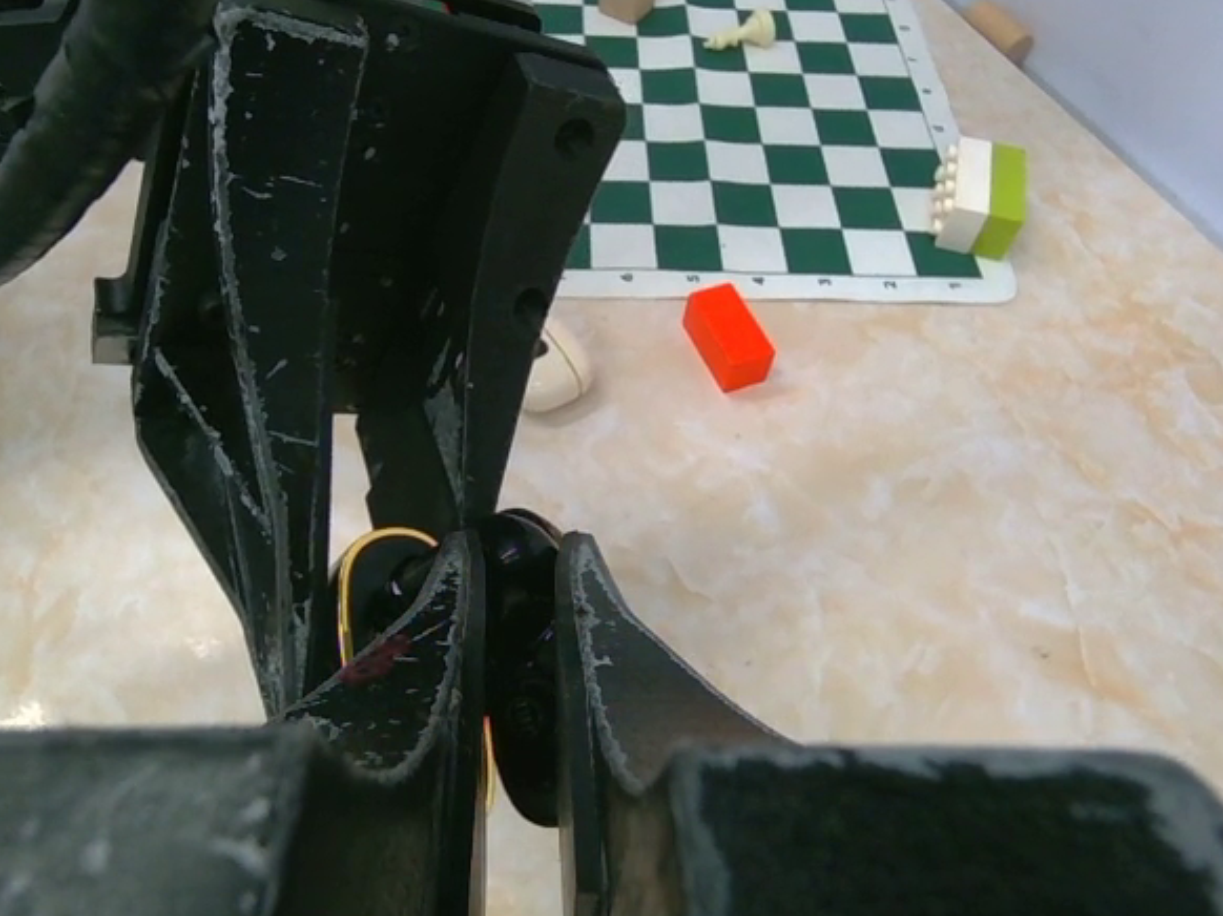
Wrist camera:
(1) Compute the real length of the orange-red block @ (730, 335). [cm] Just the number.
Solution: 5.7
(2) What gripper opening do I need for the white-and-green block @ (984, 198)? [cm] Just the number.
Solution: 4.9
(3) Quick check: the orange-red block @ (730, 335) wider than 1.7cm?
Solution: Yes.
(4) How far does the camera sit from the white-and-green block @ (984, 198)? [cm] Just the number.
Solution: 50.7
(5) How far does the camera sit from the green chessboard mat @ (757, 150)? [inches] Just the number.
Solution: 22.5
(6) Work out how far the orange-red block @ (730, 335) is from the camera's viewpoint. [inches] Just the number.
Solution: 18.1
